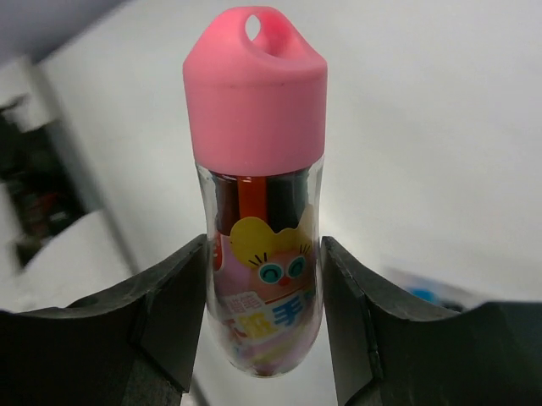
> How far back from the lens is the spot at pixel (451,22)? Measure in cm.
Around 45.5 centimeters.
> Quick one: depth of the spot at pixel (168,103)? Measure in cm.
Around 51.0 centimeters.
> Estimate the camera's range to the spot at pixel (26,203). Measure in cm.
Around 48.6 centimeters.
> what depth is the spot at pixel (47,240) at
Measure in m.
Around 0.469 meters.
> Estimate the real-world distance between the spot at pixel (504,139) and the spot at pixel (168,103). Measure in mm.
Around 459 millimeters.
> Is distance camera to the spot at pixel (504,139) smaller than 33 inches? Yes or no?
Yes.
